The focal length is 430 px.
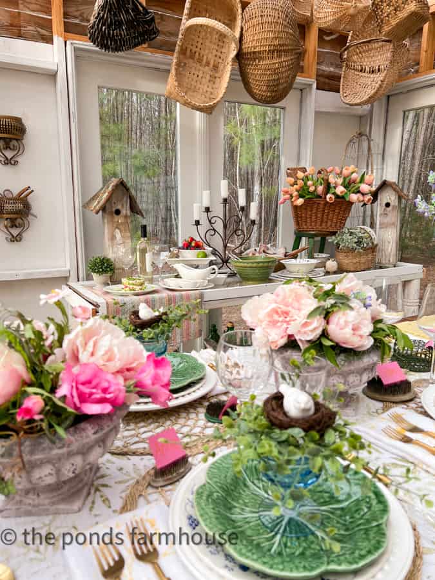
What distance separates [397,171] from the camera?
274 cm

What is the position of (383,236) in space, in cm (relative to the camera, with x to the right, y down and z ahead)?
(95, -30, 249)

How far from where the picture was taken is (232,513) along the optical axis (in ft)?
1.68

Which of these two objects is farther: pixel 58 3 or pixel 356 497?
pixel 58 3

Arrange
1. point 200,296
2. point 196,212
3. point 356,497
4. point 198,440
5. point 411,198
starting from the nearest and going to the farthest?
point 356,497
point 198,440
point 200,296
point 196,212
point 411,198

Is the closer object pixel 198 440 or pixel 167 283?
pixel 198 440

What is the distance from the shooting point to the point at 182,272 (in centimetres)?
185

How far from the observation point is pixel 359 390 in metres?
0.84

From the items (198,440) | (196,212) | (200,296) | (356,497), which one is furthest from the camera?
(196,212)

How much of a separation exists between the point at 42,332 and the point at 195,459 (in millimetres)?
305

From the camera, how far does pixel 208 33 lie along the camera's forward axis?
192 cm

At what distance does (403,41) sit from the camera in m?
2.18

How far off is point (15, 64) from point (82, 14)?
379 millimetres

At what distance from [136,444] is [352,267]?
71.7 inches

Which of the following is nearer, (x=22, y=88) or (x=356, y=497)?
(x=356, y=497)

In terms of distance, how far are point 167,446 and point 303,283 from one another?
41 centimetres

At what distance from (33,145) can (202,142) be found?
2.67 feet

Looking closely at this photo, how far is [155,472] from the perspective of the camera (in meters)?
0.62

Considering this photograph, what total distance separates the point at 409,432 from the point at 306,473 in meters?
0.33

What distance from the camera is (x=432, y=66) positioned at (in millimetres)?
2447

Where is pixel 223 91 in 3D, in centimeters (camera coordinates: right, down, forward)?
(3, -87, 191)

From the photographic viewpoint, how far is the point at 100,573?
45 centimetres

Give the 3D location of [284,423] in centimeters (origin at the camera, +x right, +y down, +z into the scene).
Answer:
(7, 15, 47)
